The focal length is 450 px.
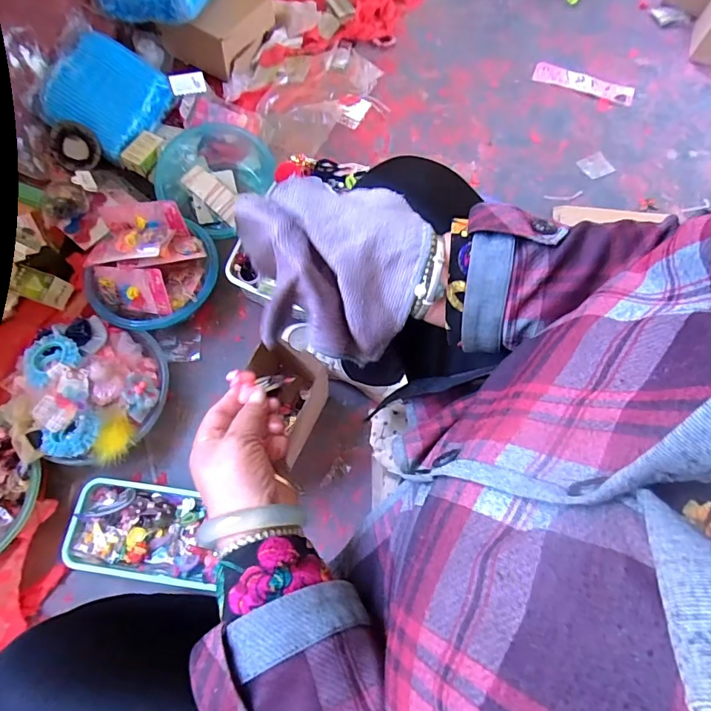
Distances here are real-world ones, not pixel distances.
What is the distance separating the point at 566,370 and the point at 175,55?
1.232 m

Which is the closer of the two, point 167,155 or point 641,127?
point 167,155

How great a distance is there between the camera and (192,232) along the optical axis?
831 mm

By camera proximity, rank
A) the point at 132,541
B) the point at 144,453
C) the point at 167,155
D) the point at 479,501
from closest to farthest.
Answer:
the point at 479,501, the point at 132,541, the point at 144,453, the point at 167,155

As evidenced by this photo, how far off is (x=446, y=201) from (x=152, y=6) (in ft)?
3.038

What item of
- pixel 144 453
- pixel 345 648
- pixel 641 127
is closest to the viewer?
pixel 345 648

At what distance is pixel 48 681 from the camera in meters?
0.274

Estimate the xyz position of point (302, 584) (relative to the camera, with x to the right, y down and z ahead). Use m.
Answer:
(-0.032, 0.140, 0.276)

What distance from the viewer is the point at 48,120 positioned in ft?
3.013

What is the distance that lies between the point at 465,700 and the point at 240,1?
1294mm

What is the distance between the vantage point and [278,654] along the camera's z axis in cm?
24.7

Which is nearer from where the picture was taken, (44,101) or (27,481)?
(27,481)

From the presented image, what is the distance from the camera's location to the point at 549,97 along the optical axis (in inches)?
42.84

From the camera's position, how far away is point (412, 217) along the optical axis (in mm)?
334

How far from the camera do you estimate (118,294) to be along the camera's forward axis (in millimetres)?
766

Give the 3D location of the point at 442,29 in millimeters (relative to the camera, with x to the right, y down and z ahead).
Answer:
(221, -827, 1153)

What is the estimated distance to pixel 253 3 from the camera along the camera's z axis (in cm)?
104.4

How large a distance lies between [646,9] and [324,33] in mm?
851

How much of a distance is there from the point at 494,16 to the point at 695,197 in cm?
67.6

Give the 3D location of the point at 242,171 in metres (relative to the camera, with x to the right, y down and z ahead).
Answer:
(-0.240, -0.391, 0.964)

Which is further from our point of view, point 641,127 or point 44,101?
point 641,127

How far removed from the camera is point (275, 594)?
266 mm

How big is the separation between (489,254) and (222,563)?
26.7 cm
